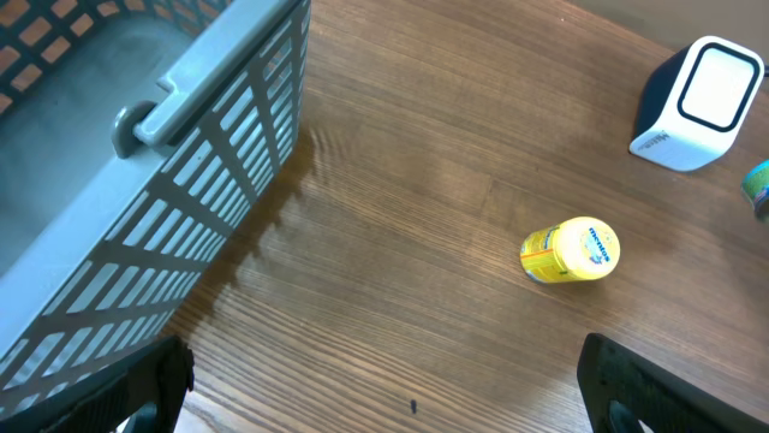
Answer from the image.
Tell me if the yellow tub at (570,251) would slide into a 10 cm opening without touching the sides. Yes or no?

yes

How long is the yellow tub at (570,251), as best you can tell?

Looks like 9.8 cm.

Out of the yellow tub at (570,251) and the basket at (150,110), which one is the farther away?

I'd go with the yellow tub.

